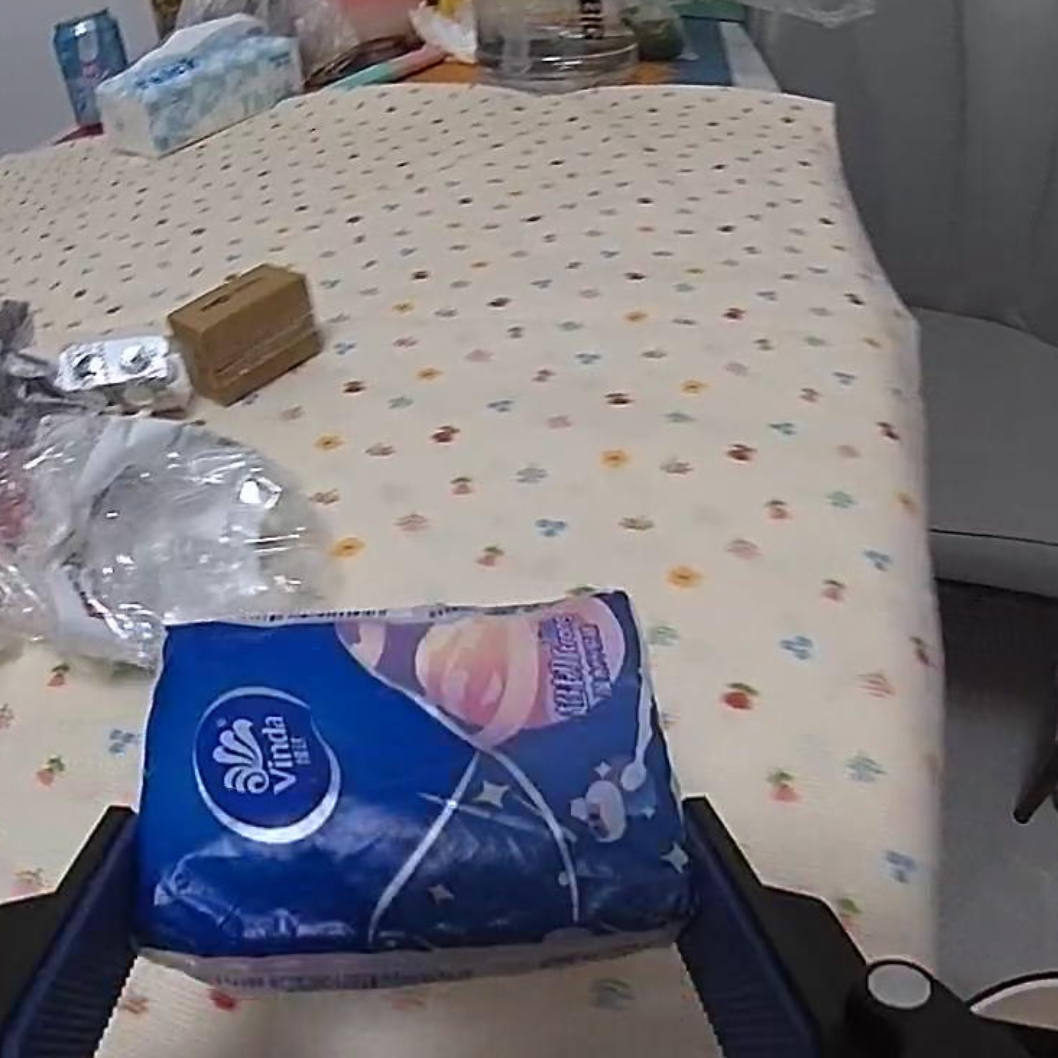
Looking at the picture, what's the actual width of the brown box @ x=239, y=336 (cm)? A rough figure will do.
5
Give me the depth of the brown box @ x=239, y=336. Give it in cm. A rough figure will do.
29
